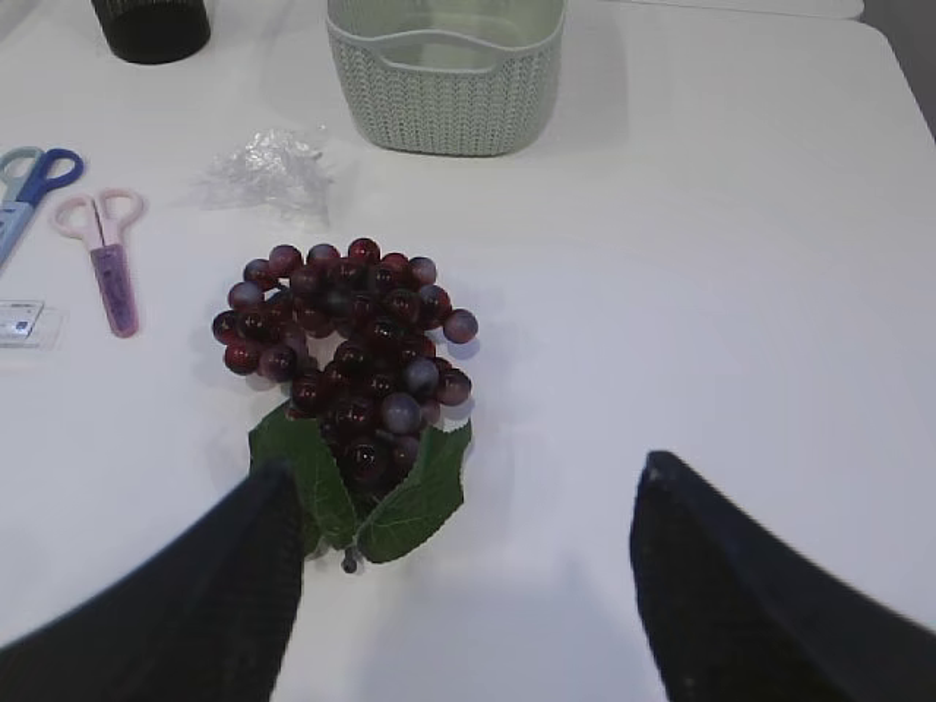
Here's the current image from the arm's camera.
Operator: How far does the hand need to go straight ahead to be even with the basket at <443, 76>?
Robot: ~376mm
